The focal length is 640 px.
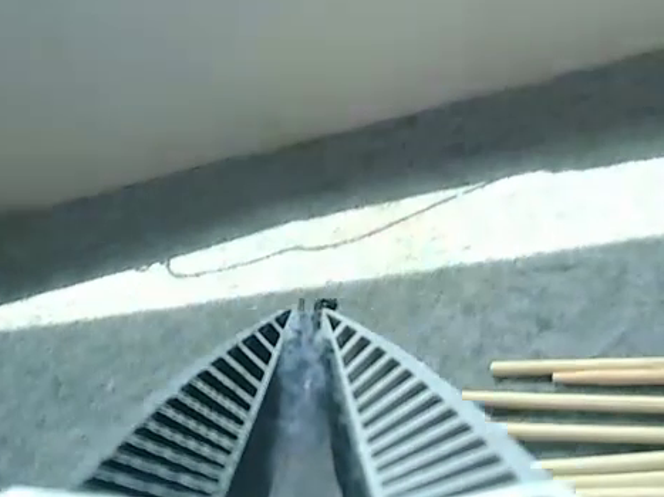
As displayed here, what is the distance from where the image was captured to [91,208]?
0.518m

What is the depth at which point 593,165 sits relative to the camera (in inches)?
14.21

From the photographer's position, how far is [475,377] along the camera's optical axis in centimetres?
27.3

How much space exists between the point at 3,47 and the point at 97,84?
70mm

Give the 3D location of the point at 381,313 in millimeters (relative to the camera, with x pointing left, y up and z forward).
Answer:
(-25, -32, 320)

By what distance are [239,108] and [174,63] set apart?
5.7 centimetres

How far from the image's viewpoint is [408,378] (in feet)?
0.361

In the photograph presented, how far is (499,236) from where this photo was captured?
1.108 feet

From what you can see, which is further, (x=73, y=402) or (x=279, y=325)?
(x=73, y=402)

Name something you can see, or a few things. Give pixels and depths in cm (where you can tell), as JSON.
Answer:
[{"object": "thin cable", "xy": [330, 246]}, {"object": "pale wall", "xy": [299, 4], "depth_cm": 43.0}]

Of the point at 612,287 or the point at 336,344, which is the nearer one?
the point at 336,344

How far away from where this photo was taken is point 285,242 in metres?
0.395

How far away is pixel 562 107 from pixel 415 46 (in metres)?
0.108

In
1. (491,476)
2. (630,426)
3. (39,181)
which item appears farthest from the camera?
(39,181)

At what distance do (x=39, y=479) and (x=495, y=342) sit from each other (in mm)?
219

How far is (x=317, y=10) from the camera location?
1.417 feet

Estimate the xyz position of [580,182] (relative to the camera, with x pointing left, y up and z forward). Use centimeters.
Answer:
(-13.6, 3.6, 35.2)

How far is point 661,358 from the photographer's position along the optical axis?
0.815 feet
